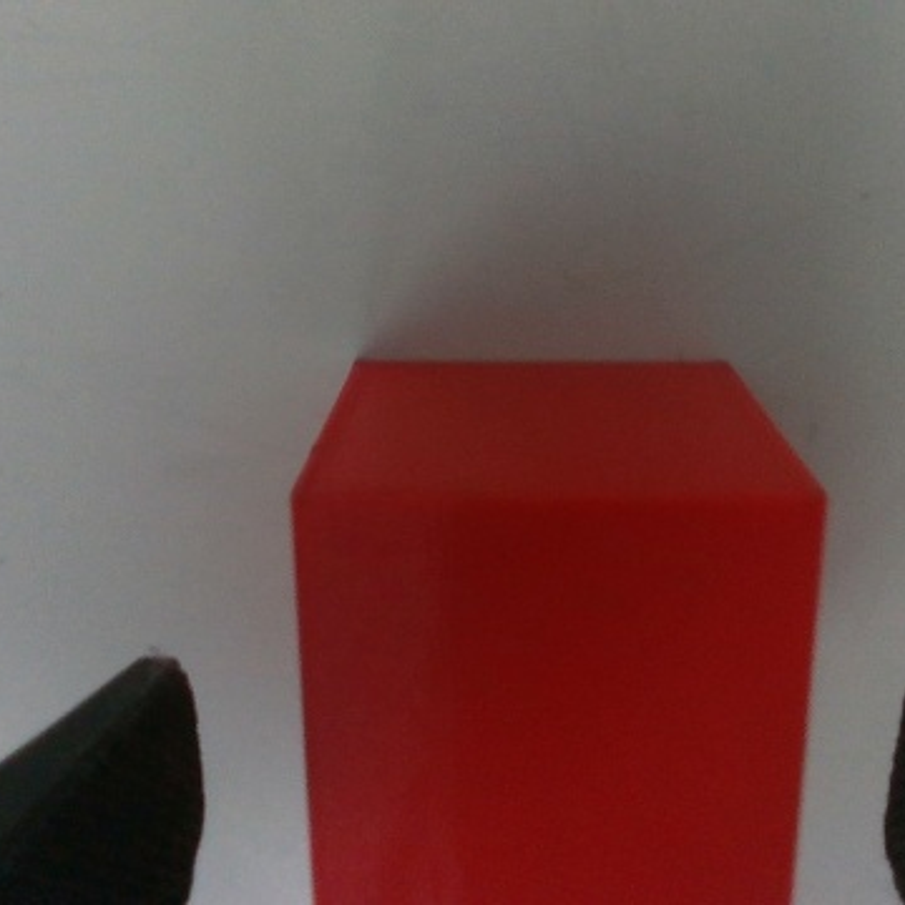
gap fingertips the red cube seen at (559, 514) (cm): 3
